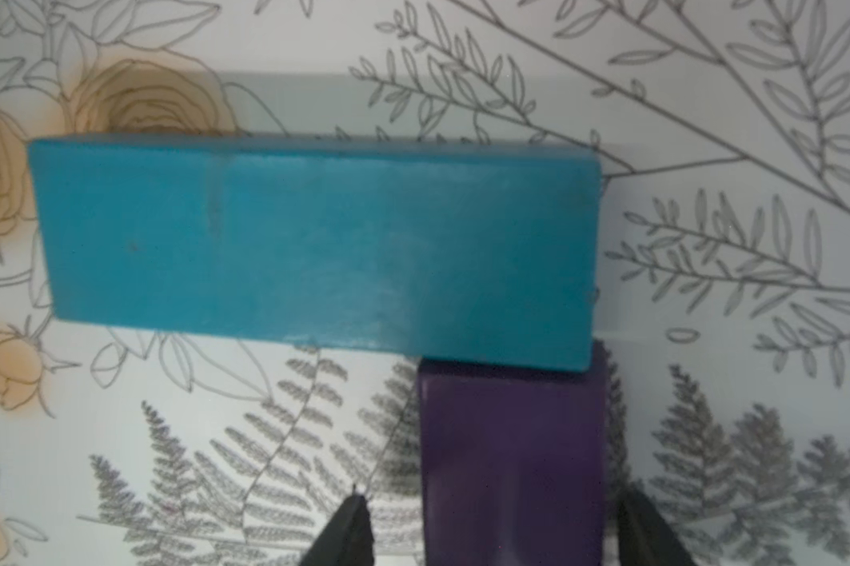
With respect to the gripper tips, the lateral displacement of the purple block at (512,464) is 3 mm to the right.
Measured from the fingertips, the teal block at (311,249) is 55 mm away.
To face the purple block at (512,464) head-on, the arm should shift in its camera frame up.
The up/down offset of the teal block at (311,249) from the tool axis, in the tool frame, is 48 mm up.
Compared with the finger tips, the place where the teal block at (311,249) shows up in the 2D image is higher.
